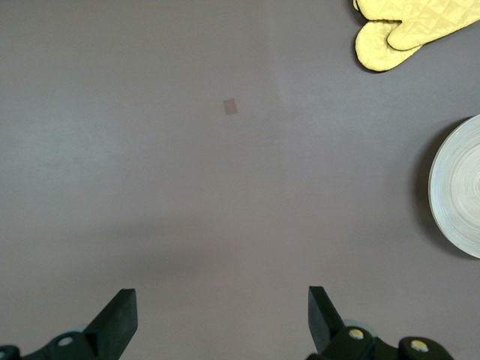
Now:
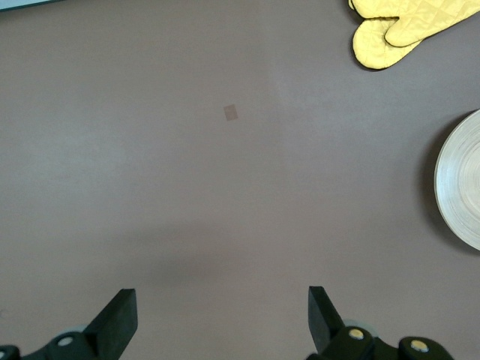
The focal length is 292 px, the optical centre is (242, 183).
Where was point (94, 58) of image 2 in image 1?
[91, 43]
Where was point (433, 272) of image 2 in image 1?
[423, 274]
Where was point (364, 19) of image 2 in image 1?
[367, 20]
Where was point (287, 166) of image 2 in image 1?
[285, 163]
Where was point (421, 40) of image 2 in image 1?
[421, 45]
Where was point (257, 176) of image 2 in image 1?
[254, 173]
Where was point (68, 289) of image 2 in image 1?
[53, 282]
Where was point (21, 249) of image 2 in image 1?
[4, 239]
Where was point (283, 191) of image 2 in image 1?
[279, 189]
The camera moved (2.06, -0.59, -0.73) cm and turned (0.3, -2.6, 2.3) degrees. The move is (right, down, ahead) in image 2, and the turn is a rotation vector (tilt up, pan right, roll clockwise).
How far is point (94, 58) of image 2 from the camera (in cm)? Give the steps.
Same point in image 1: (91, 43)
Lens distortion: small
With the camera's turn undone = (91, 43) rotated by (-0.3, 2.6, -2.3) degrees = (102, 54)
Disparity in x = 102 - 94 = 8 px, too small to triangulate
Estimated depth ≈ 60.1 cm
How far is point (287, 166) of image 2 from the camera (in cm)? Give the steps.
Same point in image 1: (285, 163)
Lens distortion: small
With the camera's turn undone = (285, 163) rotated by (-0.3, 2.6, -2.3) degrees = (298, 162)
Disparity in x = 298 - 287 = 11 px
Pixels from centre = 298 - 242 = 56 px
Depth = (focal length × move right - pixels from centre × move ahead) / disparity = (292 × 2.06 - 56 × (-0.73)) / 11 = (601.52 - (-40.88)) / 11 = 642.4 / 11 = 58.4 cm
